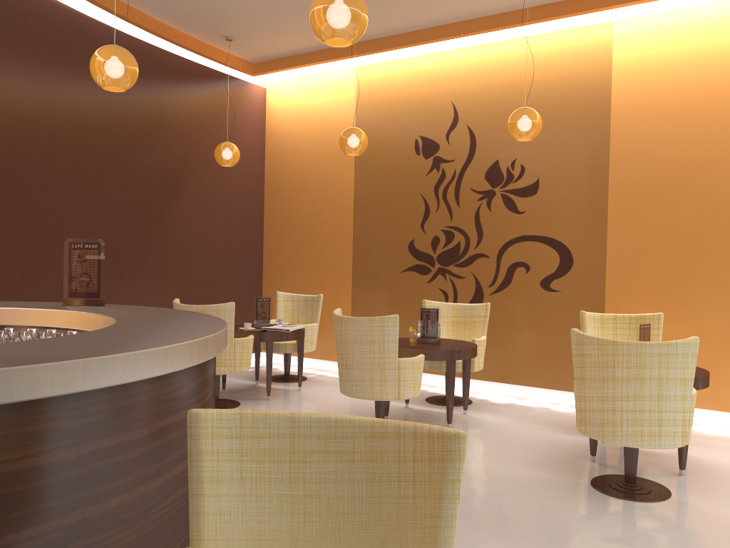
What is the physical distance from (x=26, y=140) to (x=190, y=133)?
2.29 m

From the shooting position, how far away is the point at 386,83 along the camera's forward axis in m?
7.79

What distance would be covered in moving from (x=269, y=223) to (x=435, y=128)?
9.08ft

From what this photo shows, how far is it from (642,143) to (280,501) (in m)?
5.69

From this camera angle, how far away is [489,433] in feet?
17.3

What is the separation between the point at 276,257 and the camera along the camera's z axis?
8770 millimetres

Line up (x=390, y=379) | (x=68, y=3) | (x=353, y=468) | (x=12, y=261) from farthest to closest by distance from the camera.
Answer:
(x=68, y=3) → (x=12, y=261) → (x=390, y=379) → (x=353, y=468)

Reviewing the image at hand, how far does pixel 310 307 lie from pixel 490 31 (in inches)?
146

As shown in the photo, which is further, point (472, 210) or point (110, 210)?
point (472, 210)

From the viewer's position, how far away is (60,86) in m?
6.01

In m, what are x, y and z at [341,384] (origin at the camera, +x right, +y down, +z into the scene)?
(-0.19, 0.88, 5.06)

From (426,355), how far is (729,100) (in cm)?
365

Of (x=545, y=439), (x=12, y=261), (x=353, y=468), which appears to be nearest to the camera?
(x=353, y=468)

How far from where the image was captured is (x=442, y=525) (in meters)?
1.48

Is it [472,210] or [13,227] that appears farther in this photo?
[472,210]

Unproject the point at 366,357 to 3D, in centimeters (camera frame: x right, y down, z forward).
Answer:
(1, 64, 481)

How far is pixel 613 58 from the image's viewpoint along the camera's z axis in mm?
6343

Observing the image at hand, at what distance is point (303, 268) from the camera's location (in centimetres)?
851

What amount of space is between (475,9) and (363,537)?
595 centimetres

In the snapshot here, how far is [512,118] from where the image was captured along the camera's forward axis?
5439 millimetres

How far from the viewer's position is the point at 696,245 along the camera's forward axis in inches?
234

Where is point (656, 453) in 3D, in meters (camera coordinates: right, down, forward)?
(2.22, 1.37, 4.82)

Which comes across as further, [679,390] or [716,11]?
[716,11]
